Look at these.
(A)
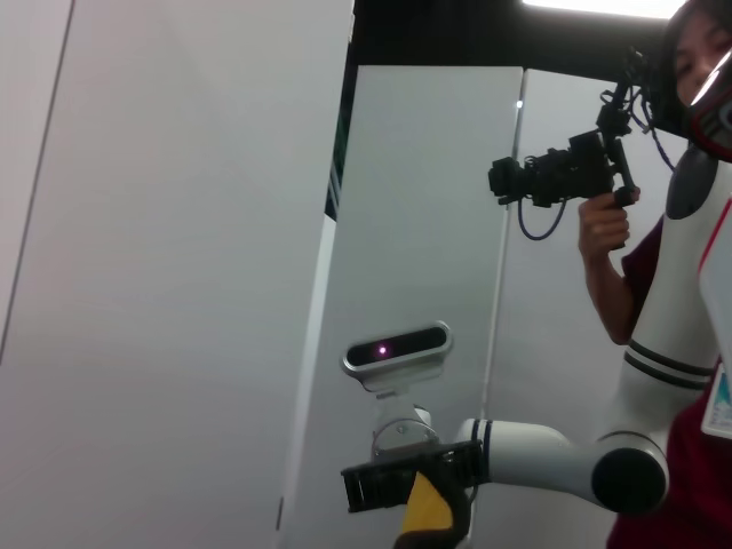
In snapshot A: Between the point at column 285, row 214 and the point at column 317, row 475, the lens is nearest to the point at column 285, row 214.
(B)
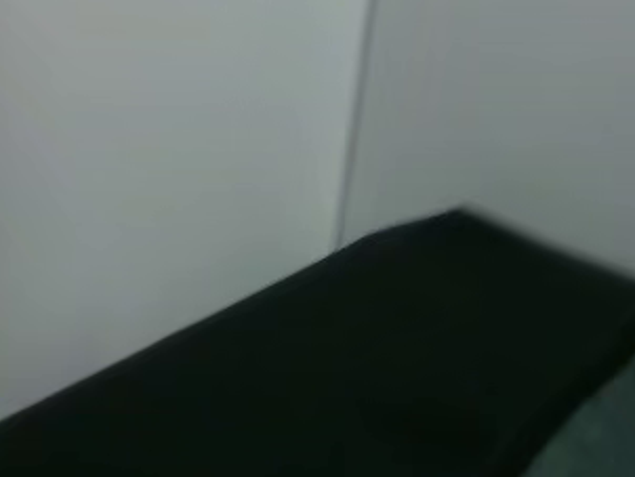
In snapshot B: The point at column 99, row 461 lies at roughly 24 in from the camera.
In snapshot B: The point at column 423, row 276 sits 35 in from the camera.
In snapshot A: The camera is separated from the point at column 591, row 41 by 146 in.
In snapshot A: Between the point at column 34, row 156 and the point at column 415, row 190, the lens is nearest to the point at column 34, row 156.
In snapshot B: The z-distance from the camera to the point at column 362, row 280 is 34 in.
